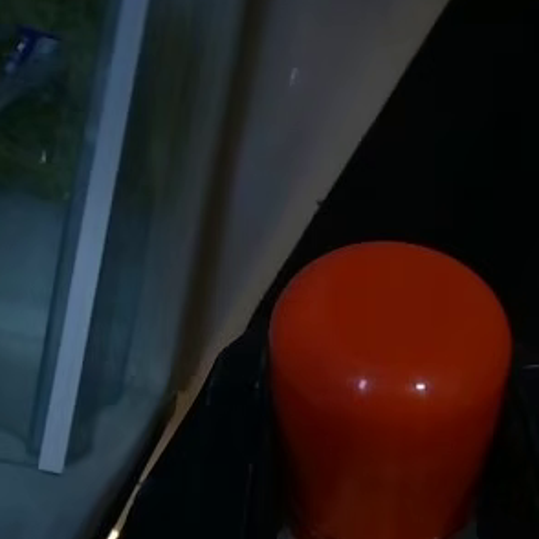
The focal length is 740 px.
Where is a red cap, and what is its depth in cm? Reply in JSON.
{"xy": [387, 336], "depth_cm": 7.3}
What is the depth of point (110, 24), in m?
0.296
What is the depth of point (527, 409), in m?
0.079
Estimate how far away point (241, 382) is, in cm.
8.2
